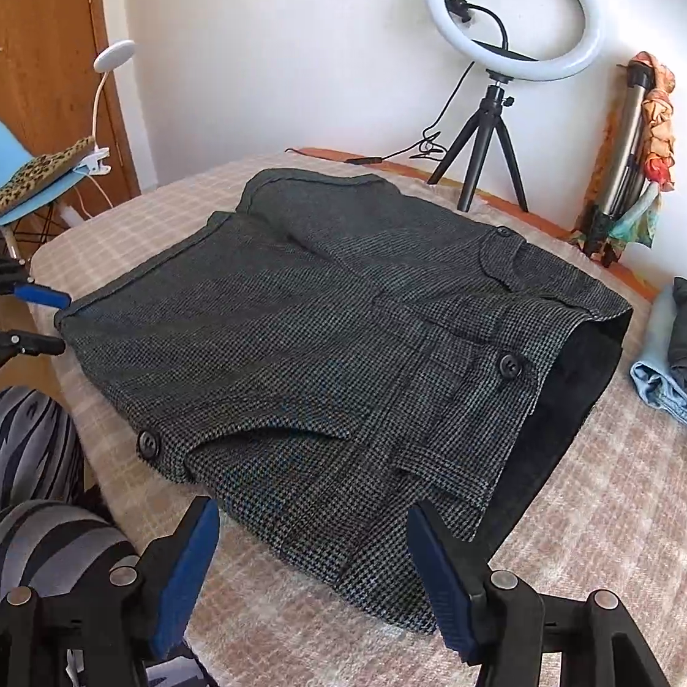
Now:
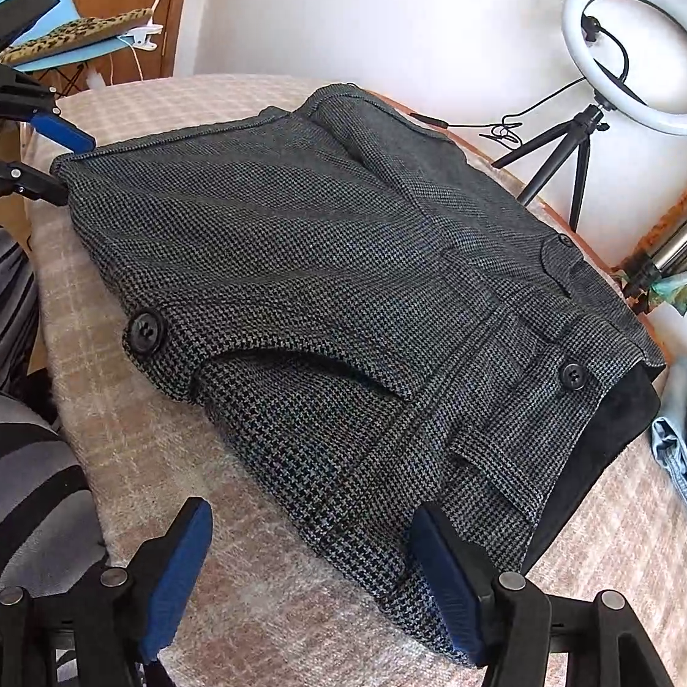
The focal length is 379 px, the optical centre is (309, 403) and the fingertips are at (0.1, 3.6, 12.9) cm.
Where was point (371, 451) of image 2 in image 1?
[313, 483]
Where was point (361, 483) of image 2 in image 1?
[302, 507]
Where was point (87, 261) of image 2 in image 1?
[102, 399]
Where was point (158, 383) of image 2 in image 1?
[166, 475]
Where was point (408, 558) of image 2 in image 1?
[349, 553]
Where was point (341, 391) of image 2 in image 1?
[291, 447]
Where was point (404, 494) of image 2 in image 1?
[348, 507]
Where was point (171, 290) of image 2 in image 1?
[161, 410]
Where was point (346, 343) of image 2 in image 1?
[292, 411]
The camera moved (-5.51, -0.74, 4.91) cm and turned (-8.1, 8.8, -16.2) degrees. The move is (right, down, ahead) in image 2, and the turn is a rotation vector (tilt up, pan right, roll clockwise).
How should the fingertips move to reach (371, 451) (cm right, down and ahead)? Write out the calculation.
In image 1: (313, 483)
Lens distortion: small
Corrected for the turn = (313, 483) rotated by (8.1, -8.8, 16.2) degrees = (241, 419)
Disparity in x = 241 - 371 = -130 px
Pixels from centre = 241 - 309 = -68 px
Depth = (focal length · move right - pixels from centre · move ahead) / disparity = (379 · (-5.51) - (-68) · 4.91) / (-130) = (-2088.29 - (-333.88)) / (-130) = -1754.41 / (-130) = 13.5 cm
Right of the camera = (x - centre x) · depth / focal length = (371 - 309) · 13.5 / 379 = 2.2 cm
Down from the camera = (y - centre y) · depth / focal length = (451 - 403) · 13.5 / 379 = 1.7 cm
From the fingertips = (right, down, depth) - fingertips = (2.2, 1.7, 13.5) - (0.1, 3.6, 12.9) = (2.1, -1.9, 0.6) cm
Would closing now pinch that exact spot? maybe
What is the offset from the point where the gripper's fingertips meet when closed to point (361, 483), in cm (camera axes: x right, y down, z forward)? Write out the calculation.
In image 1: (302, 507)
Lens distortion: small
Corrected for the turn = (302, 507) rotated by (8.1, -8.8, 16.2) degrees = (224, 439)
Disparity in x = 224 - 361 = -137 px
Pixels from centre = 224 - 309 = -85 px
Depth = (focal length · move right - pixels from centre · move ahead) / disparity = (379 · (-5.51) - (-85) · 4.91) / (-137) = (-2088.29 - (-417.35)) / (-137) = -1670.94 / (-137) = 12.2 cm
Right of the camera = (x - centre x) · depth / focal length = (361 - 309) · 12.2 / 379 = 1.7 cm
Down from the camera = (y - centre y) · depth / focal length = (483 - 403) · 12.2 / 379 = 2.6 cm
From the fingertips = (right, down, depth) - fingertips = (1.7, 2.6, 12.2) - (0.1, 3.6, 12.9) = (1.6, -1.0, -0.7) cm
Would closing now pinch that exact spot? maybe
